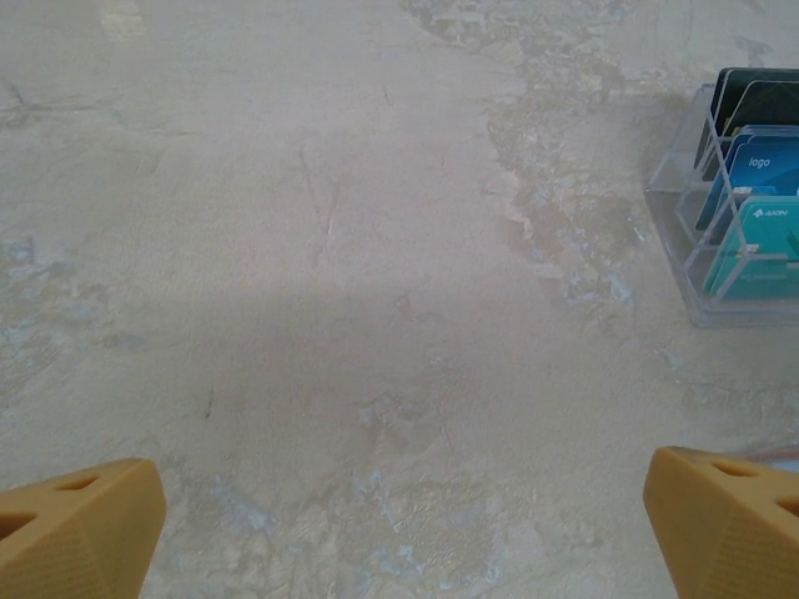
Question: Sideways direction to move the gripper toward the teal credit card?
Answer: right

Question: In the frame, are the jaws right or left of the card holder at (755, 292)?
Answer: left

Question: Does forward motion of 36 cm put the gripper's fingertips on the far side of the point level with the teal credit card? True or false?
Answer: true

